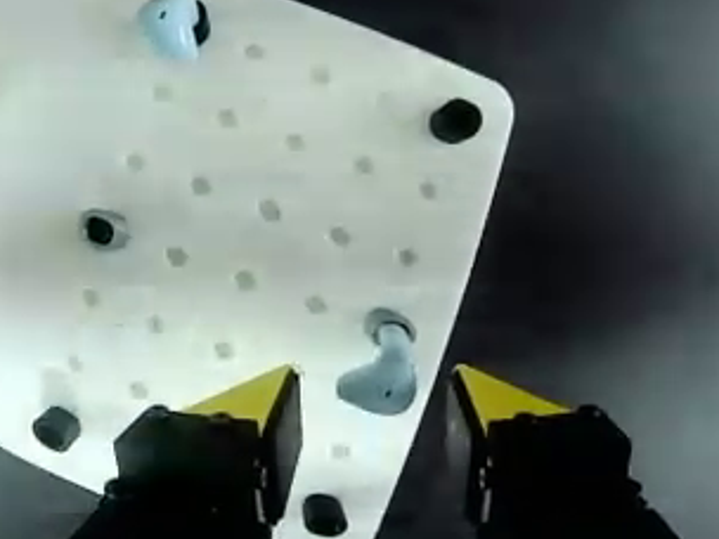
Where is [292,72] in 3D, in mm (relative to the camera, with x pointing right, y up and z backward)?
(-19, 54, -131)

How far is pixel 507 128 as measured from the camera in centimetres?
14.4

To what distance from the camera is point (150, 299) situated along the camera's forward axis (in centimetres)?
12.8

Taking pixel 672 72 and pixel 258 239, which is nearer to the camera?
pixel 258 239

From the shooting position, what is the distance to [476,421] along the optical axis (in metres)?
0.090

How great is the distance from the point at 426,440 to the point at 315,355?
47 mm

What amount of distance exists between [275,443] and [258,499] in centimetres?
1.2

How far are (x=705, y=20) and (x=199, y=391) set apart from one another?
25.4cm

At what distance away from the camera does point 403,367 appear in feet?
0.371

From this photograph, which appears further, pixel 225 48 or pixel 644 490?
pixel 644 490

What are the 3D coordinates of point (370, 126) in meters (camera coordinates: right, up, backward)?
(0.003, 0.040, -0.136)

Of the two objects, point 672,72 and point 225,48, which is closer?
point 225,48

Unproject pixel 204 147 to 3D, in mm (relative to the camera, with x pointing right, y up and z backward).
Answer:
(-42, 32, -128)

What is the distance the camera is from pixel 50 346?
12.3 centimetres

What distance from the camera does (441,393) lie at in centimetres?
15.1

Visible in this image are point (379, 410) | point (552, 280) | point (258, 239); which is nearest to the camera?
point (379, 410)

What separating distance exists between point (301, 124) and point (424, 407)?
90 millimetres

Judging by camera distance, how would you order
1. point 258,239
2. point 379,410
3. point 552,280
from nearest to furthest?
point 379,410
point 258,239
point 552,280

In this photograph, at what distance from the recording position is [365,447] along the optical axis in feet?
0.465

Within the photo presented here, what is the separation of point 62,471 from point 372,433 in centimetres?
9.7

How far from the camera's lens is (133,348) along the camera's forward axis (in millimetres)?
128

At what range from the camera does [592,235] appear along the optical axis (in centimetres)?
15.9

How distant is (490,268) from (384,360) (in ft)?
0.181
